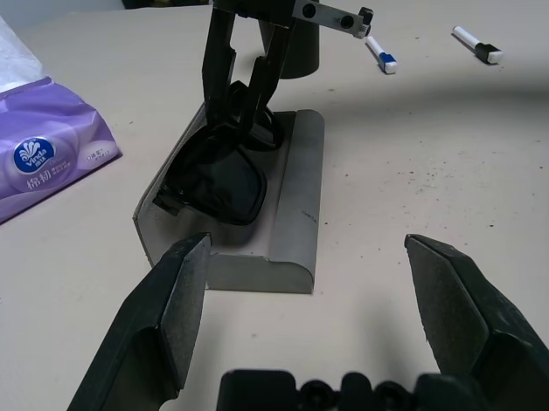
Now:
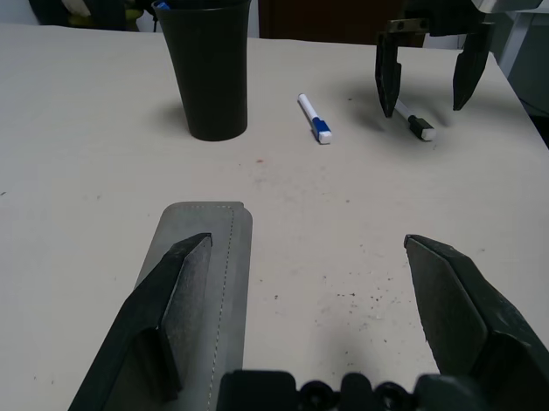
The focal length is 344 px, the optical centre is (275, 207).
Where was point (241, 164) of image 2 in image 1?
[315, 93]
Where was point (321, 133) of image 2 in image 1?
[387, 64]
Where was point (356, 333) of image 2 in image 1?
[413, 197]
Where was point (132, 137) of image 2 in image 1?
hidden
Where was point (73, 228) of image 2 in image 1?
hidden
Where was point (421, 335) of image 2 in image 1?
[471, 198]
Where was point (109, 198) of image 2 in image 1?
hidden
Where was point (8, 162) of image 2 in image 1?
[130, 103]
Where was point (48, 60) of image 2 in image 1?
[145, 33]
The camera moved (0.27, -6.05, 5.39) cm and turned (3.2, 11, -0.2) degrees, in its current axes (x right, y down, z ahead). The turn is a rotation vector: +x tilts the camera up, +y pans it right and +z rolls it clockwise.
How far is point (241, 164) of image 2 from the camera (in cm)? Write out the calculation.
In image 1: (315, 93)
Lens distortion: small
With the camera's turn undone = (315, 93) rotated by (-3.2, -11, 0.2) degrees = (249, 114)
Disparity in y = 114 - 164 = -50 px
Pixels from centre = 114 - 207 = -93 px
Depth = (focal length · move down - pixels from centre · move ahead) / disparity = (344 · (-6.05) - (-93) · 5.39) / (-50) = (-2081.2 - (-501.27)) / (-50) = -1579.93 / (-50) = 31.6 cm
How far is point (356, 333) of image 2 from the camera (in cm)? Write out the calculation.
In image 1: (413, 197)
Lens distortion: small
With the camera's turn undone = (413, 197) rotated by (-3.2, -11, 0.2) degrees = (341, 217)
Disparity in y = 217 - 333 = -116 px
Pixels from centre = 217 - 207 = 10 px
Depth = (focal length · move down - pixels from centre · move ahead) / disparity = (344 · (-6.05) - 10 · 5.39) / (-116) = (-2081.2 - 53.9) / (-116) = -2135.1 / (-116) = 18.4 cm
